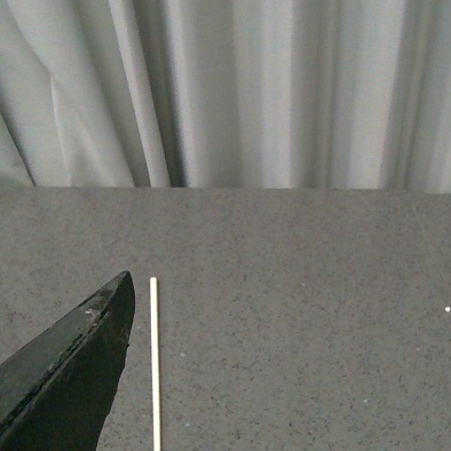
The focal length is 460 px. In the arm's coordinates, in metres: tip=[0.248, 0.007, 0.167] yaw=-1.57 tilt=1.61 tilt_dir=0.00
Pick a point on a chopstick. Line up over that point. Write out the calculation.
Chopstick: pixel (155, 361)
Where the gripper would land: below the picture
Offset right in the picture ≈ -0.127 m
Offset up in the picture ≈ 0.218 m
Picture right, in the arm's axes = (cos(yaw), sin(yaw)) = (cos(-1.57), sin(-1.57)) = (0.001, -1.000)
Picture up, in the arm's axes = (-sin(yaw), cos(yaw)) = (1.000, 0.001)
Move = offset right × picture right + offset up × picture up = -0.127 × (0.001, -1.000) + 0.218 × (1.000, 0.001) = (0.218, 0.127) m
Goal = tip + move = (0.248, 0.007) + (0.218, 0.127) = (0.466, 0.134) m
Distance to move = √(0.218² + 0.127²) = 0.252 m
Lined up to begin with (within 0.02 m)? 0.252 ≥ 0.02, so no
